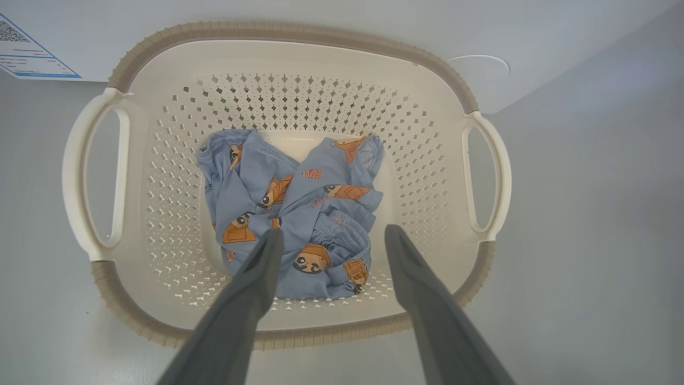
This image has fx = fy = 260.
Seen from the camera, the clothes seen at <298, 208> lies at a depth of twenty-seven centimetres.
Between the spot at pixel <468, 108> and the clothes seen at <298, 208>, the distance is nineteen centimetres.
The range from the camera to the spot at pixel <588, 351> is thirty-eight centimetres.
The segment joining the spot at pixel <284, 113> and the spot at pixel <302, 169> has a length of seven centimetres.
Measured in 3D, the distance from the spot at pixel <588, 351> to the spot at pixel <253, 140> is fifty-eight centimetres.
